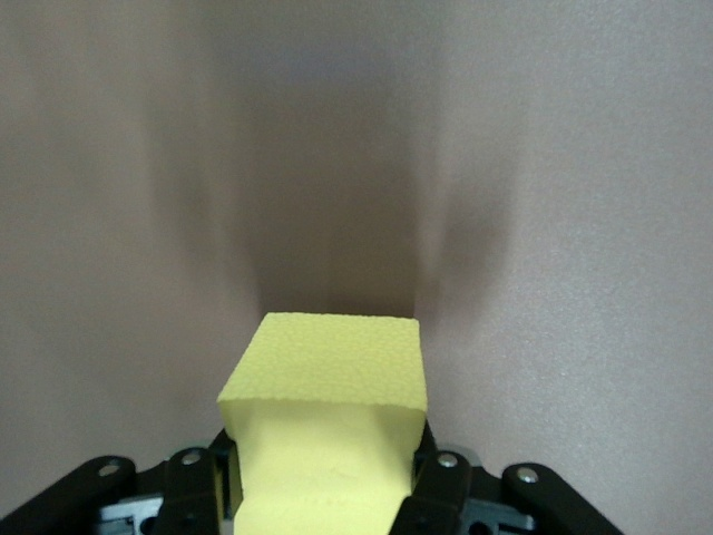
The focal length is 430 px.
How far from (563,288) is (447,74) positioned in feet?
0.289

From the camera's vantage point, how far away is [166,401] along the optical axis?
220 mm

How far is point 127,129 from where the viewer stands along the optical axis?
0.183m

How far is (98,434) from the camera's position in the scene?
0.779 feet

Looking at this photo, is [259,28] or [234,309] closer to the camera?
[259,28]

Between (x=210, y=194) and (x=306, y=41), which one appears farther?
(x=210, y=194)

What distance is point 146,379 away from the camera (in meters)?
0.219

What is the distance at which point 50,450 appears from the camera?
0.250 metres

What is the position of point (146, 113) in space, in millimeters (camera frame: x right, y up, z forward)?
(-89, 67, 179)

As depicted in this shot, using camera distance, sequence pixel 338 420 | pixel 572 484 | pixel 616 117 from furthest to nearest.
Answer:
pixel 572 484 → pixel 616 117 → pixel 338 420

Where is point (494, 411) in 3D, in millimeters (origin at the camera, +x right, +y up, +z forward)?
(56, -58, 180)

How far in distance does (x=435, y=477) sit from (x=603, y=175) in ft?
0.372

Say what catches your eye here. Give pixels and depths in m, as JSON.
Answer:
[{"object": "yellow block", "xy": [323, 424], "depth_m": 0.119}]

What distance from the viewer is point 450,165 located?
0.157 meters

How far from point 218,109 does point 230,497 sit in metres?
0.140

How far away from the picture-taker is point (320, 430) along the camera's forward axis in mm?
119

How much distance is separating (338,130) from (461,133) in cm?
4.6

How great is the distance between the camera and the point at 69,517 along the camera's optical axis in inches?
3.57
